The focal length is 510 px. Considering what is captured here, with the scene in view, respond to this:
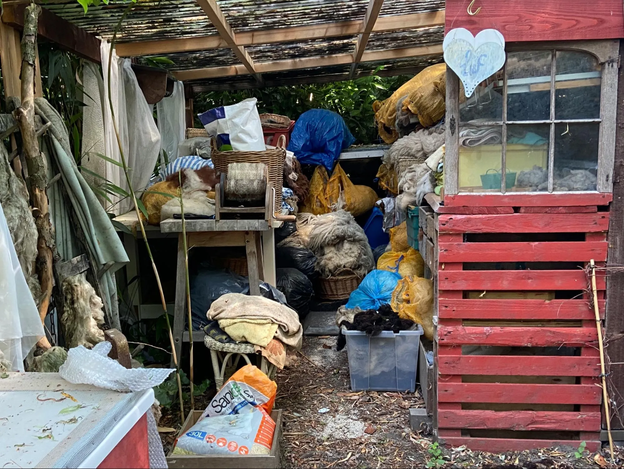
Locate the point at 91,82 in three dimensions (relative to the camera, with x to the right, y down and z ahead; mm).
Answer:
(-1551, -1068, 3613)

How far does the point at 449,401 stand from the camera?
9.60ft

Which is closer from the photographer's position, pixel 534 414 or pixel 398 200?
pixel 534 414

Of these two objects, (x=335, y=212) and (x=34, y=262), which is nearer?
(x=34, y=262)

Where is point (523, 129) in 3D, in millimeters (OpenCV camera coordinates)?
(1105, -548, 2684)

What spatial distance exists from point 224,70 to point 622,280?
174 inches

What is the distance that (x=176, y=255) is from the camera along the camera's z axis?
4395 millimetres

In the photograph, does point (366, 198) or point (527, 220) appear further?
point (366, 198)

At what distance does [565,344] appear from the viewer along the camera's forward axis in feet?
9.21

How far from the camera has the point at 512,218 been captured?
275 centimetres

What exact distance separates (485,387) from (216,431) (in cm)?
150

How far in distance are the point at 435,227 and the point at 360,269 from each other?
2.77 metres

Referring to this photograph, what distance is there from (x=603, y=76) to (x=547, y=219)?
0.77m

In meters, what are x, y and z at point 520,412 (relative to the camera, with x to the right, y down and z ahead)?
(1.18, 1.01, 2.89)

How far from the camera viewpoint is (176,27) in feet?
13.0

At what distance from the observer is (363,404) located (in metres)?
3.54

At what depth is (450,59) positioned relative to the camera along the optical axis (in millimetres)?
2588

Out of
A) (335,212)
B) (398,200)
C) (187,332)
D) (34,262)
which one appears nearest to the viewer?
(34,262)

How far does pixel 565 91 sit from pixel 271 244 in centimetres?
238

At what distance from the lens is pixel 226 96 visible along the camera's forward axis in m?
7.81

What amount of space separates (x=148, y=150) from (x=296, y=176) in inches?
72.0

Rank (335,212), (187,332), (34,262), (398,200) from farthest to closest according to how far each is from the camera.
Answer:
1. (335,212)
2. (398,200)
3. (187,332)
4. (34,262)

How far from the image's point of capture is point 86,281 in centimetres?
282
